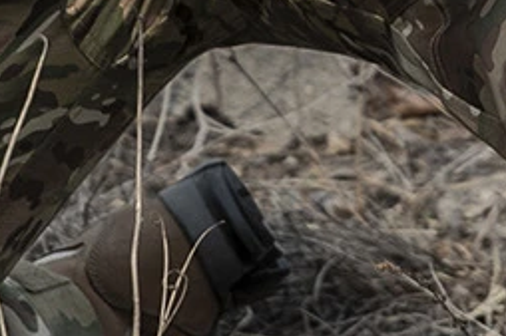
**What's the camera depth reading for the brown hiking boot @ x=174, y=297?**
2.26 meters

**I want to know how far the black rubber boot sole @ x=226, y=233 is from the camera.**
2.35 meters

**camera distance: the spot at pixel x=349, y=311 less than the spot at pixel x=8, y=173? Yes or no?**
no

